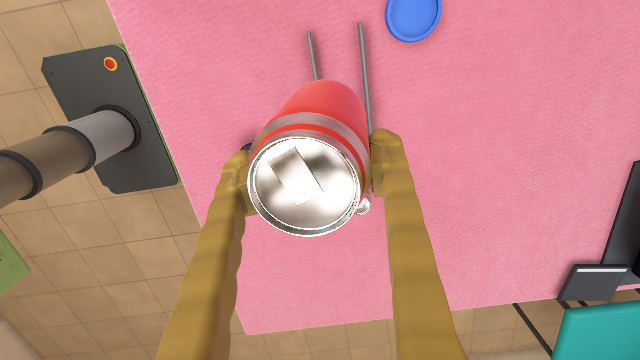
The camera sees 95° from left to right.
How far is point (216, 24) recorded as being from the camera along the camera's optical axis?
60.1 cm

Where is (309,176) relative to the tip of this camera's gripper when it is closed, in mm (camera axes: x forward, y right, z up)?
(-51, 0, -10)

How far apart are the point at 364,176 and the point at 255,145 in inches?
1.93

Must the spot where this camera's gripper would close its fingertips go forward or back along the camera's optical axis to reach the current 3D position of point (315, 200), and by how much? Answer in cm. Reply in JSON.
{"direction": "back", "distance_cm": 4.4}

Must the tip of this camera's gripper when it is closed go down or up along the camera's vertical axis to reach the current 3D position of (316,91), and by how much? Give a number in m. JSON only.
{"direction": "up", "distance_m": 0.038}

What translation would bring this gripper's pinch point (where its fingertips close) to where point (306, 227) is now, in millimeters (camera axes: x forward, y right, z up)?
(-37, -2, -33)

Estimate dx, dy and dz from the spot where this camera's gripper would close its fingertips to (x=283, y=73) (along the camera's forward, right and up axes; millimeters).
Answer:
(471, -75, 220)

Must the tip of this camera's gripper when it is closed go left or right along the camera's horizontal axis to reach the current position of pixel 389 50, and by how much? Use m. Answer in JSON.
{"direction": "right", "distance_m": 0.151}

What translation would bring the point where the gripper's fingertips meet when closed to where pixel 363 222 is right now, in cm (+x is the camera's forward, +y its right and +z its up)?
(64.6, 12.4, -12.9)

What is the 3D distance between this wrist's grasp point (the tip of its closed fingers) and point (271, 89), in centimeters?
53.2

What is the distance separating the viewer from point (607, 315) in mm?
1349

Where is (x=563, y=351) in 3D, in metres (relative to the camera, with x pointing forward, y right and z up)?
(1.464, 1.204, -0.848)

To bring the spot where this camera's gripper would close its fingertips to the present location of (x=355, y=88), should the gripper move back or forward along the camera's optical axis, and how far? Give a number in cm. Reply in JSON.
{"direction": "forward", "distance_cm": 48.7}

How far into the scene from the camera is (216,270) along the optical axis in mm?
89

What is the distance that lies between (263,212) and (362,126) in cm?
6.6

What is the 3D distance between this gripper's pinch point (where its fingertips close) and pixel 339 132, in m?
0.054

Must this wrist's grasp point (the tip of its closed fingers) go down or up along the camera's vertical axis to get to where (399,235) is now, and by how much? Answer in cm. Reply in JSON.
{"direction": "down", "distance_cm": 2.8}

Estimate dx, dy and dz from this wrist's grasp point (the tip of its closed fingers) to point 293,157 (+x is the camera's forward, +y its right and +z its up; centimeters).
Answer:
(-5.4, -0.7, -0.2)

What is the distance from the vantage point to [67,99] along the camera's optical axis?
115.4 cm

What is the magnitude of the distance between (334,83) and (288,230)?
10.6 cm
